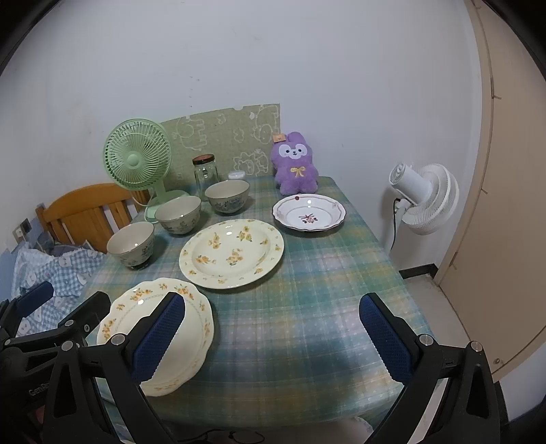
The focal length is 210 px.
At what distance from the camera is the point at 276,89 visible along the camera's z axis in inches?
22.92

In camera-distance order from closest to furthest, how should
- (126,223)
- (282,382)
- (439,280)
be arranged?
(282,382) → (126,223) → (439,280)

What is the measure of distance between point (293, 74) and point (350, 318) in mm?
710

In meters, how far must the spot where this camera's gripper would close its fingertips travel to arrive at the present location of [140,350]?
0.09

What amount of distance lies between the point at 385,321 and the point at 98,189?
1.05 meters

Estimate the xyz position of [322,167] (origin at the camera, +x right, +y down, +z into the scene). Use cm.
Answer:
(19.5, -25.0, 75.1)

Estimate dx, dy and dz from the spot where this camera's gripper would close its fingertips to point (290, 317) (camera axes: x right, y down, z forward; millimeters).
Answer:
(27, 89, 172)

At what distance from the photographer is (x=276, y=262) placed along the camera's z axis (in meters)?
0.35

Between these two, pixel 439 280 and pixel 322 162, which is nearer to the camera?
pixel 322 162

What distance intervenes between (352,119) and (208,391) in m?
0.85

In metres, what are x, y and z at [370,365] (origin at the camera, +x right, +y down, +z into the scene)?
(0.132, 0.176, 0.218)

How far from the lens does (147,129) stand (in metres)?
0.43

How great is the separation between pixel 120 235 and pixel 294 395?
48.6cm

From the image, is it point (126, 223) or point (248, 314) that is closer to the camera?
point (248, 314)

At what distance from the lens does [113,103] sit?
0.52 m

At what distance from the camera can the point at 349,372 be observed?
216 mm

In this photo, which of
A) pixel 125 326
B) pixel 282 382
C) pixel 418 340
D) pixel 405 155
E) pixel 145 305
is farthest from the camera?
pixel 405 155

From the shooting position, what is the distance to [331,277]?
14.15 inches

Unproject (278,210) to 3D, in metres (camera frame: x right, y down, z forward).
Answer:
(0.018, -0.058, 0.516)

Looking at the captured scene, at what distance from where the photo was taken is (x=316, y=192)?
650 millimetres

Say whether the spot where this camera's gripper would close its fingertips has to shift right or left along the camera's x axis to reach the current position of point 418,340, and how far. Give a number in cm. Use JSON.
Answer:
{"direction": "right", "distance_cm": 5.8}

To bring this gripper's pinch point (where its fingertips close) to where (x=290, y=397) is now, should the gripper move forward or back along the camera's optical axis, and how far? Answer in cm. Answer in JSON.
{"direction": "forward", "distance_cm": 7.1}

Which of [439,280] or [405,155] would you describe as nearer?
[405,155]

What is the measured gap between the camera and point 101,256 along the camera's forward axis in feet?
2.63

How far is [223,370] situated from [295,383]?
0.318ft

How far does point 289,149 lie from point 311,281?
438 millimetres

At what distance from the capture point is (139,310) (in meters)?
0.30
